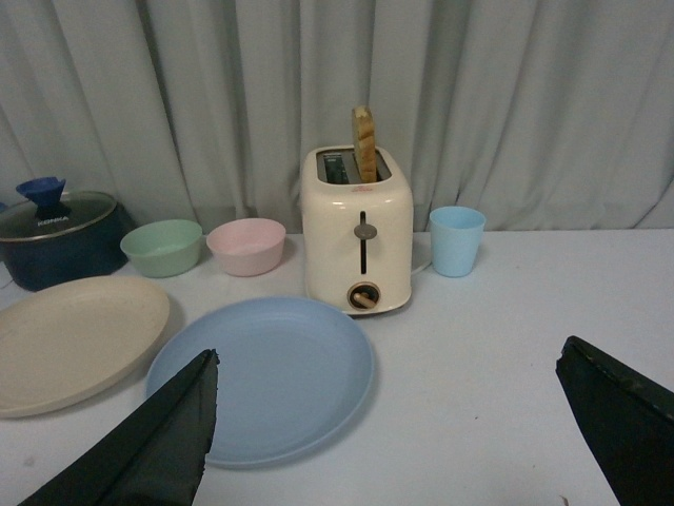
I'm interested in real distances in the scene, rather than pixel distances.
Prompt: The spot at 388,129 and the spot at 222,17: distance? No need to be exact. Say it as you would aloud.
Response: Twenty-six centimetres.

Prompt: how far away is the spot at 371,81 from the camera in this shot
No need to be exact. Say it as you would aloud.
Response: Fifty-six centimetres.

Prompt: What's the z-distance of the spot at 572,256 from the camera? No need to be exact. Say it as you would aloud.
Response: Sixty-four centimetres.

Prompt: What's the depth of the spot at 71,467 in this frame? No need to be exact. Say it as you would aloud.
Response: Seven centimetres.

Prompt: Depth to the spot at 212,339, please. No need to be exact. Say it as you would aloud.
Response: Forty-eight centimetres.

